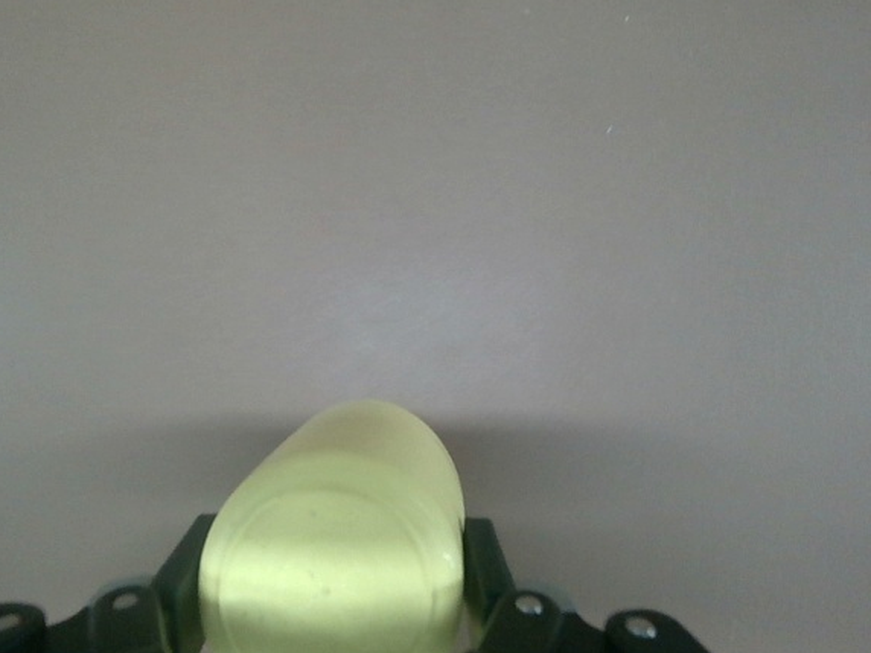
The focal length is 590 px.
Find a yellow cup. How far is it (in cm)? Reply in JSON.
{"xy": [331, 580], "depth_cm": 11.7}
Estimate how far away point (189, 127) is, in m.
0.268
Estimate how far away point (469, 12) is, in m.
0.269
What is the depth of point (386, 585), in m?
0.117
